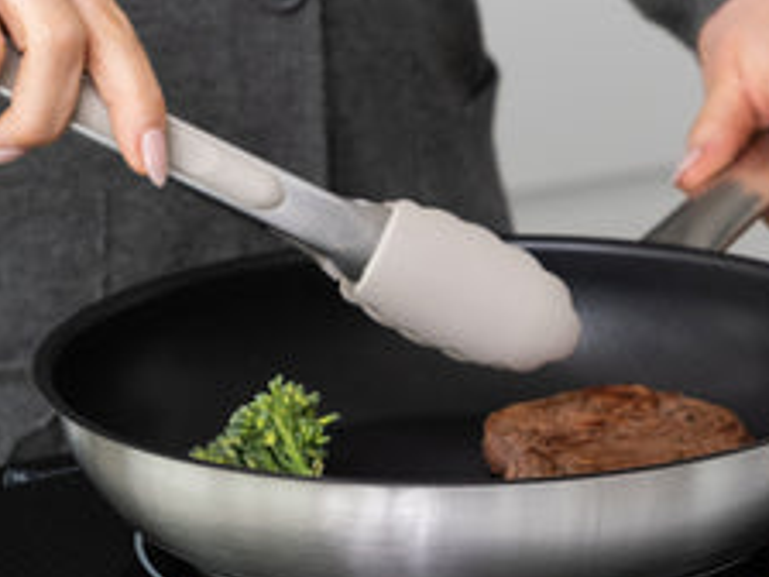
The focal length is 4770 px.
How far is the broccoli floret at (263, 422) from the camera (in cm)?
167.9
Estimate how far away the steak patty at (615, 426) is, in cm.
171.8
